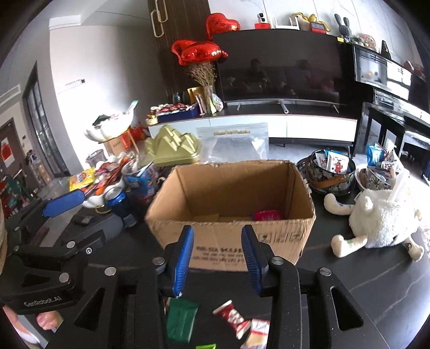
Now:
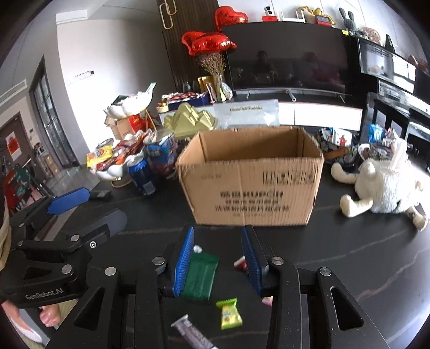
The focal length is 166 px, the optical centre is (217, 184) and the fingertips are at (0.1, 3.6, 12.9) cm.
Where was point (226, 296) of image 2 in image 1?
[206, 341]
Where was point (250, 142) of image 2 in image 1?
[234, 178]
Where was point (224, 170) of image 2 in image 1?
[197, 229]
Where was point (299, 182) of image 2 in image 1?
[284, 240]
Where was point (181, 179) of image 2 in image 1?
[153, 231]
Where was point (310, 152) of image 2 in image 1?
[300, 197]
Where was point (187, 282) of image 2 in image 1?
[168, 324]
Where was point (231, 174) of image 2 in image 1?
[206, 234]
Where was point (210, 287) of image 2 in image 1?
[190, 332]
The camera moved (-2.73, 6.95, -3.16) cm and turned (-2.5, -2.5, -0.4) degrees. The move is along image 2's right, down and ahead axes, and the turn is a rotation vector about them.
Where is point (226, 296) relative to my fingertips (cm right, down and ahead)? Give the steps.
Match in image 1: (206, 341)
Lens distortion: too large to triangulate
Depth by eye ≈ 22.5 cm
Right of the camera ≈ 1.4 cm
Down from the camera ≈ 18.2 cm
Offset = (right, down, depth) - fingertips = (1.4, 18.2, 22.5) - (0.1, 3.6, 12.9) = (1.3, 14.6, 9.6) cm
If I closed now, would that point be between the fingertips? no
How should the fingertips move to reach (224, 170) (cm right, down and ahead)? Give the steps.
Match in image 1: (197, 229)
Lens distortion: small
With the camera's turn undone = (197, 229) rotated by (2.5, 2.5, 0.4) degrees = (204, 221)
Disparity in y = 221 - 170 = 51 px
Pixels from centre = 221 - 184 = 37 px
Depth = (focal length · move down - pixels from centre · move ahead) / disparity = (166 · 6.95 - 37 · (-3.16)) / 51 = (1153.7 - (-116.92)) / 51 = 1270.62 / 51 = 24.9 cm
Right of the camera = (x - centre x) · depth / focal length = (224 - 217) · 24.9 / 166 = 1.0 cm
Down from the camera = (y - centre y) · depth / focal length = (170 - 184) · 24.9 / 166 = -2.1 cm
Offset = (right, down, depth) - fingertips = (1.0, -2.1, 24.9) - (0.1, 3.6, 12.9) = (0.9, -5.7, 12.0) cm
If I closed now, would that point be between the fingertips? no
